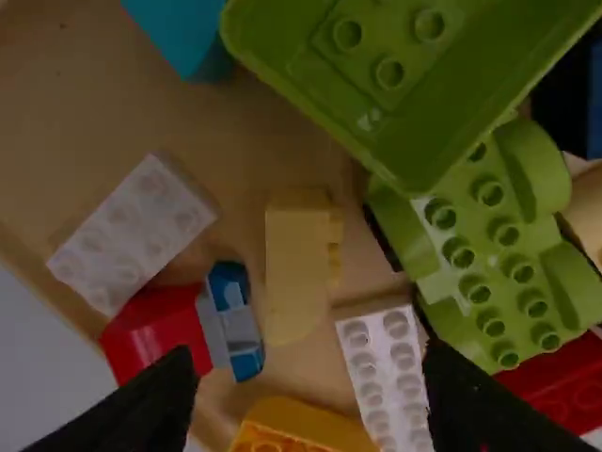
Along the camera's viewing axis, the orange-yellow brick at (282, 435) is 15 centimetres out.
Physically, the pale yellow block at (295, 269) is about 5 centimetres in length.
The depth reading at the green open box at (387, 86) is 11 centimetres.
